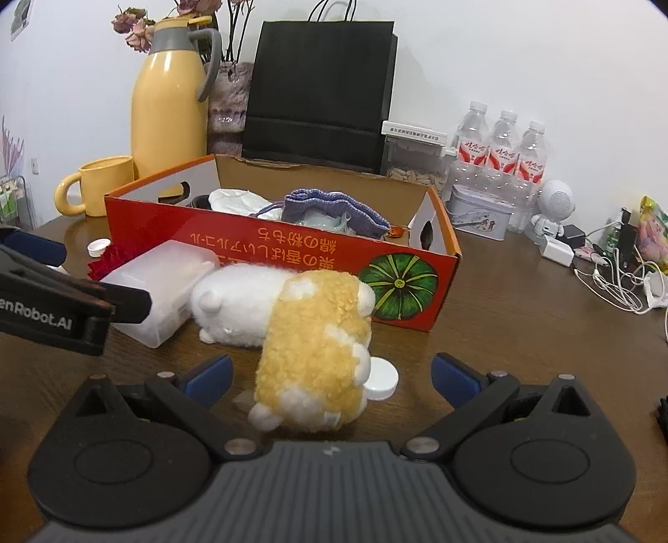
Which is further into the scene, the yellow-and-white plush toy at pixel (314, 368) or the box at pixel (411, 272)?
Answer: The box
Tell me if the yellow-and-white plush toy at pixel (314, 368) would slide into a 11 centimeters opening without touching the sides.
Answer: Yes
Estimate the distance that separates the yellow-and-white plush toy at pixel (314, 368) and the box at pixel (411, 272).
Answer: 4 inches
